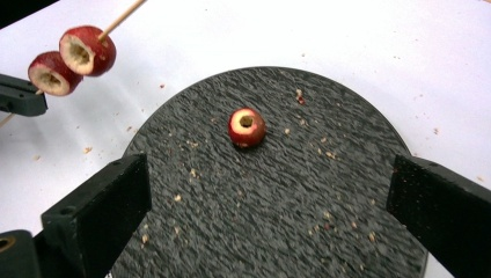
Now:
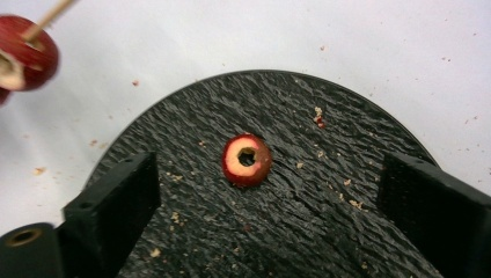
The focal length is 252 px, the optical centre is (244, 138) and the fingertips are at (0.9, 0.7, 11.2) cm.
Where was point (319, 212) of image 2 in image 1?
[303, 163]
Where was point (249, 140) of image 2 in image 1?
[248, 110]
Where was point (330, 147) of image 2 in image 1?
[309, 117]
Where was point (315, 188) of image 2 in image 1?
[300, 146]
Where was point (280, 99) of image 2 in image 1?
[271, 86]
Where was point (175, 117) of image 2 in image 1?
[192, 103]
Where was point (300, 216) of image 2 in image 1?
[289, 167]
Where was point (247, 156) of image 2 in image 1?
[247, 122]
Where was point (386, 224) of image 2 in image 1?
[355, 167]
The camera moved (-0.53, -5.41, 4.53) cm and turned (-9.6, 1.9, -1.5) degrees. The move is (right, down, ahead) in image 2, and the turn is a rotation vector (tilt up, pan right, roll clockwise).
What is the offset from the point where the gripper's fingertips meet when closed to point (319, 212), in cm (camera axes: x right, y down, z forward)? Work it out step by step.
Match in image 1: (303, 163)
Lens distortion: small
Without the rotation = (303, 163) rotated by (9.6, -1.9, 1.5) degrees = (294, 122)
Parallax in y = 122 - 212 = -90 px
Pixels from centre = 122 - 138 = -16 px
Depth = (focal length * move down - pixels from centre * move ahead) / parallax = (252 * (-5.41) - (-16) * 4.53) / (-90) = (-1363.32 - (-72.48)) / (-90) = -1290.84 / (-90) = 14.3 cm
Right of the camera = (x - centre x) * depth / focal length = (319 - 244) * 14.3 / 252 = 4.3 cm
Down from the camera = (y - centre y) * depth / focal length = (212 - 138) * 14.3 / 252 = 4.2 cm
From the fingertips = (right, down, depth) - fingertips = (4.3, 4.2, 14.3) - (0.9, 0.7, 11.2) = (3.4, 3.5, 3.1) cm
If I closed now, would that point be between the fingertips? no
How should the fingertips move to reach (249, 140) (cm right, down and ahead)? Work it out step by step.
Match in image 1: (248, 110)
Lens distortion: small
Without the rotation = (248, 110) rotated by (9.6, -1.9, 1.5) degrees = (241, 66)
Parallax in y = 66 - 140 = -74 px
Pixels from centre = 66 - 138 = -72 px
Depth = (focal length * move down - pixels from centre * move ahead) / parallax = (252 * (-5.41) - (-72) * 4.53) / (-74) = (-1363.32 - (-326.16)) / (-74) = -1037.16 / (-74) = 14.0 cm
Right of the camera = (x - centre x) * depth / focal length = (249 - 244) * 14.0 / 252 = 0.3 cm
Down from the camera = (y - centre y) * depth / focal length = (140 - 138) * 14.0 / 252 = 0.1 cm
From the fingertips = (right, down, depth) - fingertips = (0.3, 0.1, 14.0) - (0.9, 0.7, 11.2) = (-0.6, -0.6, 2.8) cm
If I closed now, would that point be between the fingertips? no
